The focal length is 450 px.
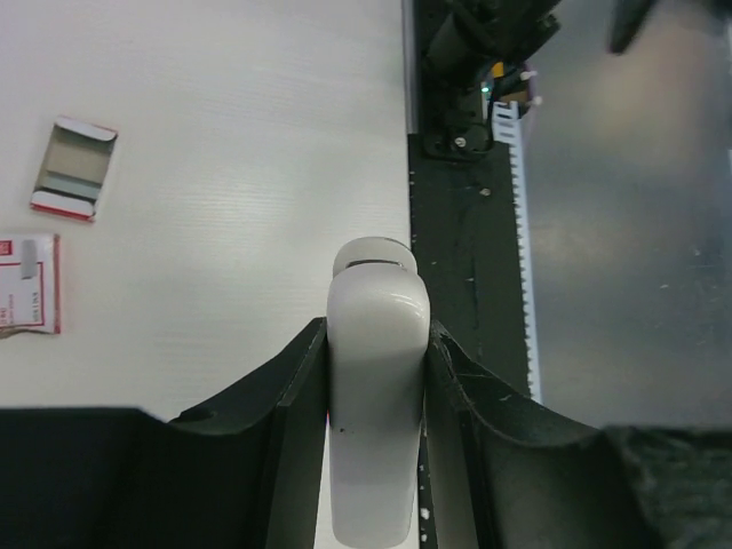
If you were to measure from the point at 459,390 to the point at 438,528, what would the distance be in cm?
3.9

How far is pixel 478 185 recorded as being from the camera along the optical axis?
434 millimetres

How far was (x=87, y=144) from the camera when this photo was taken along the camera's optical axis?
318 mm

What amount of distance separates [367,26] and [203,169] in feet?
0.70

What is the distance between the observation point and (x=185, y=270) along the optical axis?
0.33 meters

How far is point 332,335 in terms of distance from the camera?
0.386 ft

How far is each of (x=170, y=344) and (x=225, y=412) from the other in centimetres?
27.5

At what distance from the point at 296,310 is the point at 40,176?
201 mm

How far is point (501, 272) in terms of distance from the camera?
42.7cm

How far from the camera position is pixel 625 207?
19.82 inches

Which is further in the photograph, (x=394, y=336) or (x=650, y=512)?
(x=394, y=336)

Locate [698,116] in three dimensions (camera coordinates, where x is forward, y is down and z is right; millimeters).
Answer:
(580, -209, 428)

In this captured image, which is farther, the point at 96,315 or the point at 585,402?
the point at 585,402

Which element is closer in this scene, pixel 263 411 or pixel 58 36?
pixel 263 411

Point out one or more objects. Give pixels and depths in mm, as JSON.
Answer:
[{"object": "pink-marked box", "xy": [29, 286], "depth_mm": 288}, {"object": "pink-edged open card tray", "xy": [74, 168], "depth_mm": 313}, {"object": "small white rounded stapler", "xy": [375, 280], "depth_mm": 116}]

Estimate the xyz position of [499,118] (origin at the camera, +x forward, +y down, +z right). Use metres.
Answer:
(0.459, -0.162, 0.131)

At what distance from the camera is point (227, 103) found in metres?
0.36

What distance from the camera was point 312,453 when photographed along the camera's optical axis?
0.11 m
